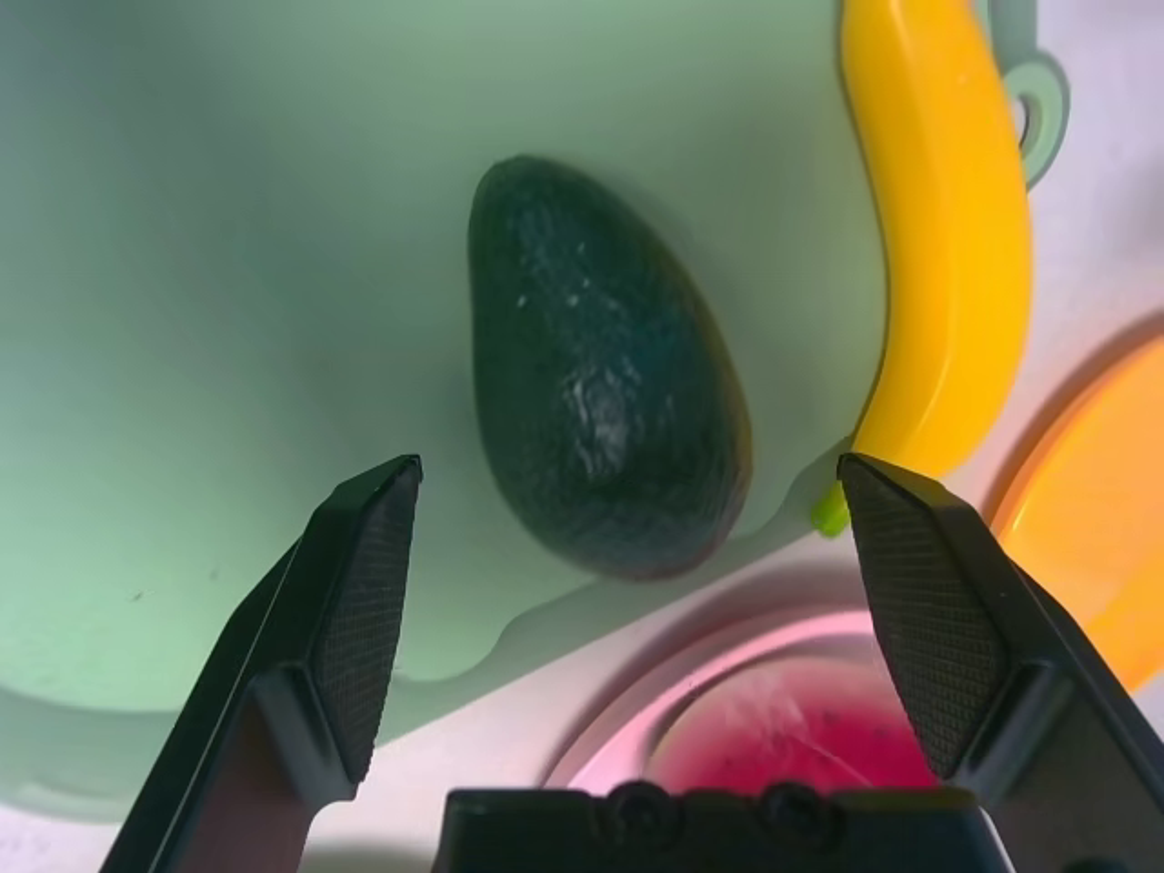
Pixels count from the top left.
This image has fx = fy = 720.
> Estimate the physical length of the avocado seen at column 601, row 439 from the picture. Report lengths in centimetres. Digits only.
9.6
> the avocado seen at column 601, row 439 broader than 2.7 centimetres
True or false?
True
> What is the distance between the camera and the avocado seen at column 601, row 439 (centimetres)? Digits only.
14.3
